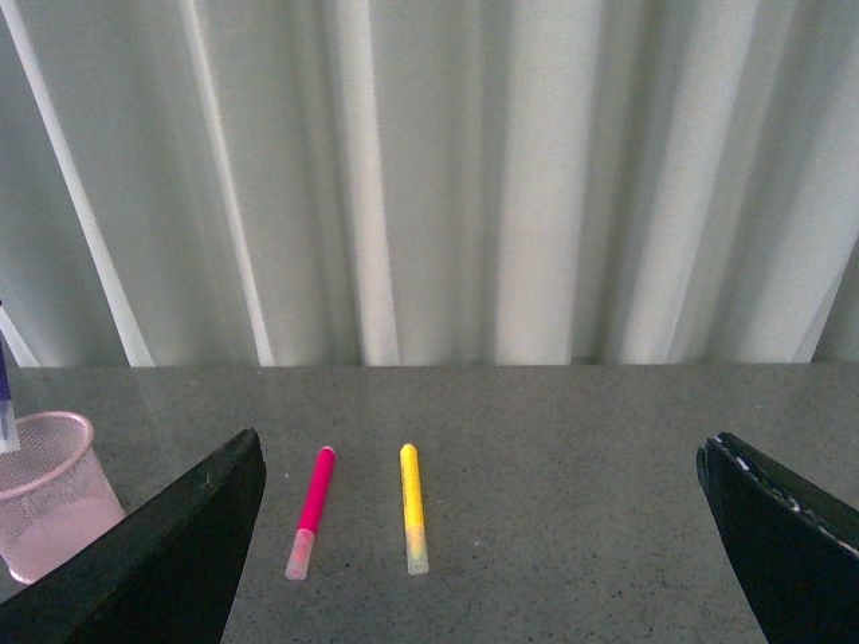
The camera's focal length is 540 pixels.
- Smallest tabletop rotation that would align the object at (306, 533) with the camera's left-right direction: 88°
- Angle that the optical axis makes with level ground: 28°
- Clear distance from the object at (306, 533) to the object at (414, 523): 6.1cm
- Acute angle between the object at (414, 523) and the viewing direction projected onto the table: 4°
